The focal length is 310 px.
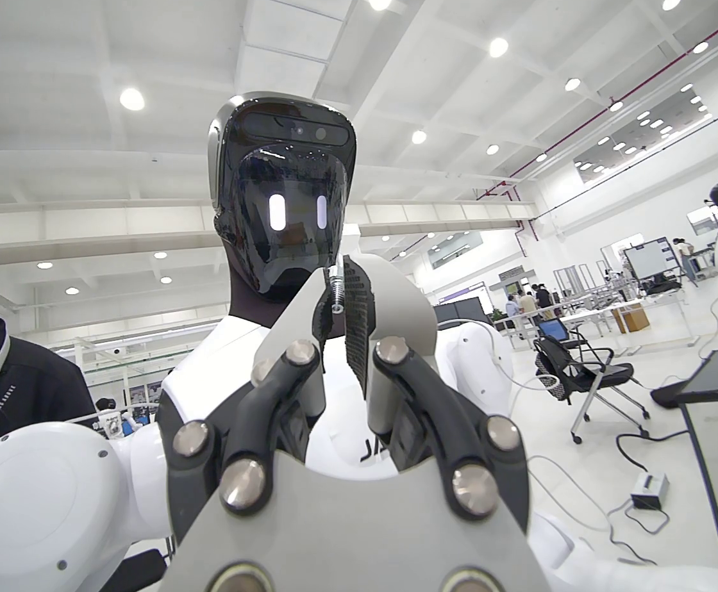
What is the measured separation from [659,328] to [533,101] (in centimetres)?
347.0

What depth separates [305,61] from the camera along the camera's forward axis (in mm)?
3234

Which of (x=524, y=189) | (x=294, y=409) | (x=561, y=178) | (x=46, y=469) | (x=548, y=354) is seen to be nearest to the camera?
(x=294, y=409)

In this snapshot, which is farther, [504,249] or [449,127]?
[504,249]

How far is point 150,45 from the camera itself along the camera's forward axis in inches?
106.25

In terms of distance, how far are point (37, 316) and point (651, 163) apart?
9778 millimetres

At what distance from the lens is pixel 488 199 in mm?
6341

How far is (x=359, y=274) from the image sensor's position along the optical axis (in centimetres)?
11.5

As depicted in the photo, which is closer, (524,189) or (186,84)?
(186,84)

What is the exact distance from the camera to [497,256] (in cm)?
596.6

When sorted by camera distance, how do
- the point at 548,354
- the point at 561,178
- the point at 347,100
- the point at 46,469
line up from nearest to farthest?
the point at 46,469 < the point at 548,354 < the point at 347,100 < the point at 561,178

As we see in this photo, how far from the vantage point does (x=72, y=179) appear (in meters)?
3.447

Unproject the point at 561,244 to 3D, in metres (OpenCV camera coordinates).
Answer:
(3.808, -0.966, 5.617)

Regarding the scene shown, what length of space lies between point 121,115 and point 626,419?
5344mm

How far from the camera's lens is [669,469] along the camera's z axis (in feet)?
4.952

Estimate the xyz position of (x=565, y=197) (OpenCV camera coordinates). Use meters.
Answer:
(3.911, -1.871, 5.591)

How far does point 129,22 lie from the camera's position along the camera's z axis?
2463 millimetres

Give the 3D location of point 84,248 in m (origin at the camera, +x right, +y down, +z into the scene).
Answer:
(-3.276, -0.554, 3.569)

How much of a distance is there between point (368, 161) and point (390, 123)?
2.440ft

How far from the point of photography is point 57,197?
11.803 feet

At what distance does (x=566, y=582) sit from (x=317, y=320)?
0.482 metres

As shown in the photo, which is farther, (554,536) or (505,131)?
(505,131)

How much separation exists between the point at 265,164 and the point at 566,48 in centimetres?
498.2
